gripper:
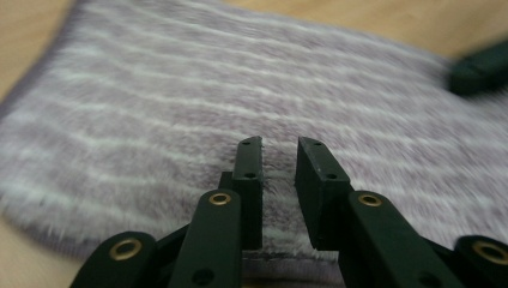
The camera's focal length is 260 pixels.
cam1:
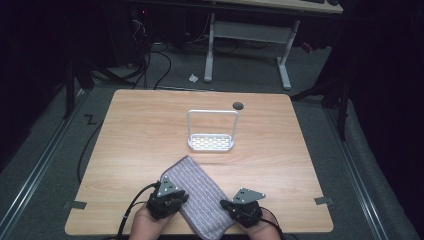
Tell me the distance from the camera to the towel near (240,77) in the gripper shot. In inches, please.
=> roughly 5.6 in
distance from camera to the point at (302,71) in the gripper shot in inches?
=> roughly 5.9 in
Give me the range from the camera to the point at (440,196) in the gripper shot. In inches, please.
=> roughly 4.2 in
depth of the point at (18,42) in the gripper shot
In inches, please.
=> roughly 5.4 in
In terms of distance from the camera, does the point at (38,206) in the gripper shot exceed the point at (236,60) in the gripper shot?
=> no
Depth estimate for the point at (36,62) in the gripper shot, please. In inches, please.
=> roughly 5.2 in
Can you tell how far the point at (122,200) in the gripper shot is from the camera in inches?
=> roughly 3.7 in
